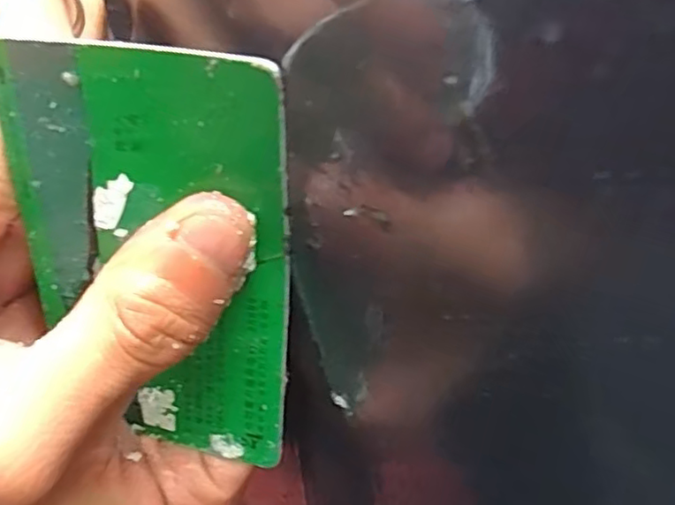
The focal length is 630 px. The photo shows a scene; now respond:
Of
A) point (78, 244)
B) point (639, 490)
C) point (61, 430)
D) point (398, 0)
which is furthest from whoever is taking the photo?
point (639, 490)

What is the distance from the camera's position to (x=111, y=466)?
0.411ft

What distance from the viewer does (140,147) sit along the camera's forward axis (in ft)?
0.366

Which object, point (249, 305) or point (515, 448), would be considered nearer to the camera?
point (249, 305)

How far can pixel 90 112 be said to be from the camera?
0.110 m

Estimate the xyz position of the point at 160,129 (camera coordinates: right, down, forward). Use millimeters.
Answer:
(-31, -21, 109)

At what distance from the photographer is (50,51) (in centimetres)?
10.5

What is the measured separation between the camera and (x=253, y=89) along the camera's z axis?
0.327 ft

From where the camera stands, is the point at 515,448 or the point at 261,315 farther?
the point at 515,448

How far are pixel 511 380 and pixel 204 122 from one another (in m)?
0.353

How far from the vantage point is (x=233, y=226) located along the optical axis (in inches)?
4.28

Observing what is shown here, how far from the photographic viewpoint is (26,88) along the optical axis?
10.9 cm

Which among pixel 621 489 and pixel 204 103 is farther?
pixel 621 489

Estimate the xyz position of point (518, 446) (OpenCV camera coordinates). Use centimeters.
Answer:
(11.4, 12.3, 40.5)

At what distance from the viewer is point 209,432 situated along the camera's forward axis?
0.445 feet

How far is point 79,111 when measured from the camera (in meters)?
0.110

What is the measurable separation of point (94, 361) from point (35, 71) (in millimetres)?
51

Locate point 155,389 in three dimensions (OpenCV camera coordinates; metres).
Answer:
(-0.039, 0.029, 0.136)

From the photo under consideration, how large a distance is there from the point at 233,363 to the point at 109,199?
4.0 centimetres

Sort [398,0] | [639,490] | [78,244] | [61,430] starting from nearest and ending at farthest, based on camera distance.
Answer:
[61,430] → [78,244] → [398,0] → [639,490]

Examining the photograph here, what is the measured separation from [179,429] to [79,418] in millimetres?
36

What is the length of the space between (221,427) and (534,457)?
0.317 metres

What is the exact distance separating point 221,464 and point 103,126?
7.5cm
